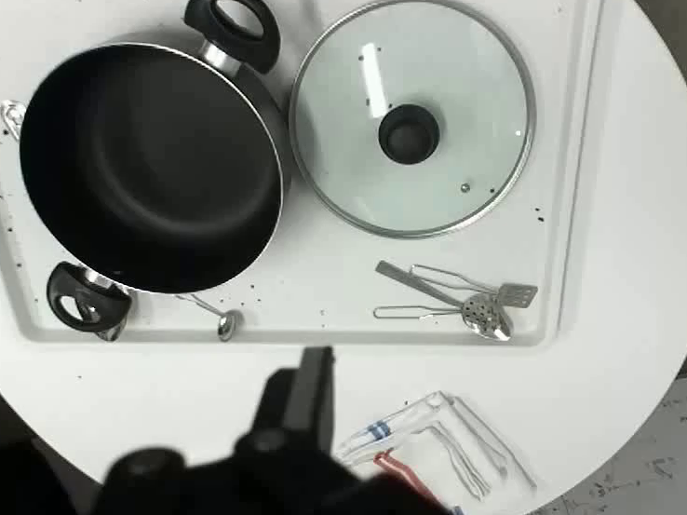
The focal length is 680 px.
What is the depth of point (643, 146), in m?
0.688
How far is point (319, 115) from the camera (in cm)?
70.1
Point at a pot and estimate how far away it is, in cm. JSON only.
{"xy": [150, 128], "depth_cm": 71.7}
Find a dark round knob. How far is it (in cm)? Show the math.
Position in the image: (407, 124)
Endpoints: (409, 104), (409, 164)
Size in the image = 164 - 104 = 60 px
Real size: about 5.6 cm
Depth = focal length * real size / size in the image = 680 * 5.6 / 60 = 63.5 cm
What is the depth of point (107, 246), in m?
0.719
